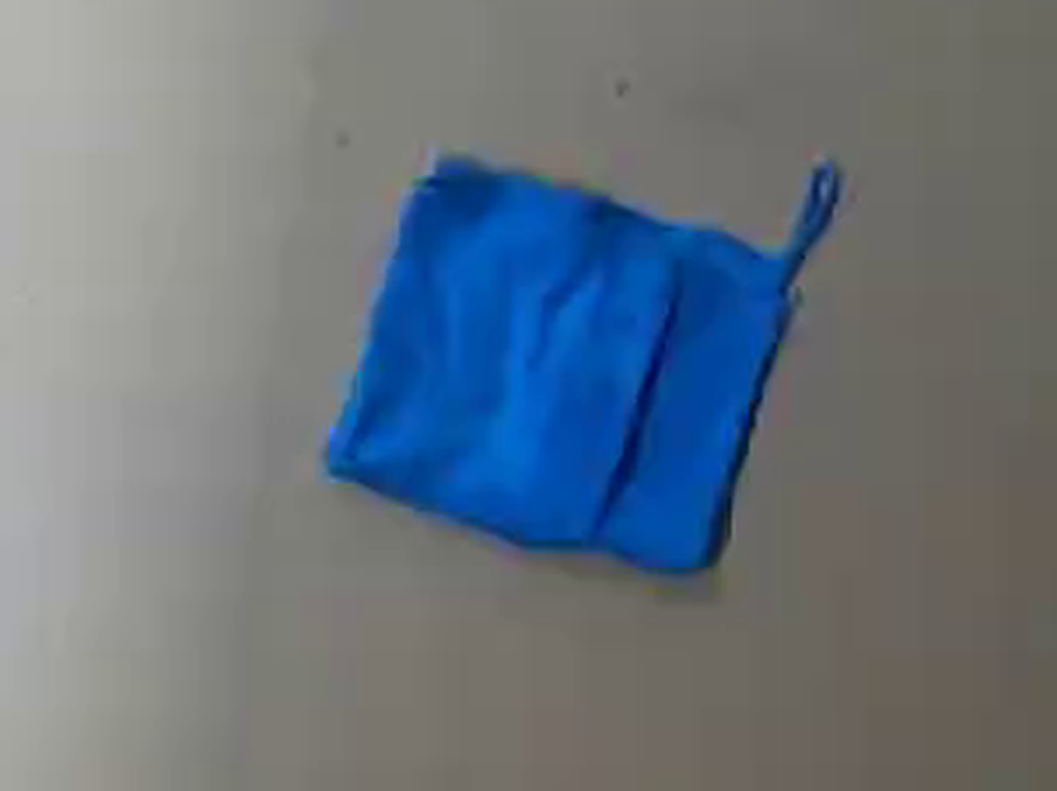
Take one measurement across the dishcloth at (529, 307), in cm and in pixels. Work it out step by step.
True size ≈ 17.1 cm
Edge pixels: (388, 260), (763, 385)
Size in pixels = √((763 - 388)² + (385 - 260)²) = 395 px
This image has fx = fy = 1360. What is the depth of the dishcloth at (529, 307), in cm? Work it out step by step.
Depth = focal length · true size / size in pixels = 1360 · 17.1 / 395 = 58.9 cm
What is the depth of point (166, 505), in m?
0.607
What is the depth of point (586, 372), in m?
0.584
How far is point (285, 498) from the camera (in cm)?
60.5
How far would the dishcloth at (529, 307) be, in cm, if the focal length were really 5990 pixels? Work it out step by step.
Depth = focal length · true size / size in pixels = 5990 · 17.1 / 395 = 259.3 cm
